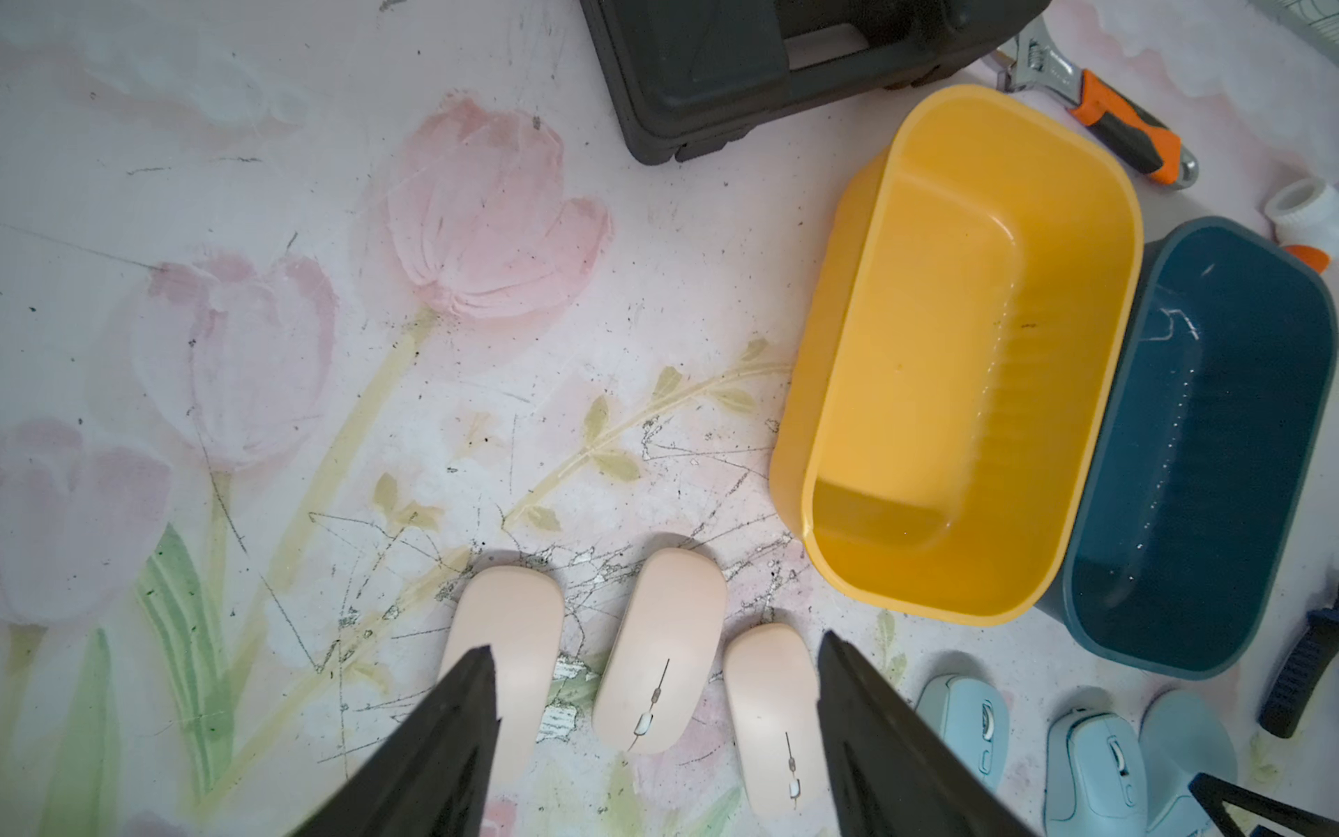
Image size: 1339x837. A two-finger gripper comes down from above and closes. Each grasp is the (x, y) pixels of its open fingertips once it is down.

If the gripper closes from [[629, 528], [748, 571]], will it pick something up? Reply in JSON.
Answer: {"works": false, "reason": "slips"}

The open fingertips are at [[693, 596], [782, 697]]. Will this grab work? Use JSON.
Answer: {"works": false, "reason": "finger_hits_object"}

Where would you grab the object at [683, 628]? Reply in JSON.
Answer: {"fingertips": [[595, 625], [718, 661]]}

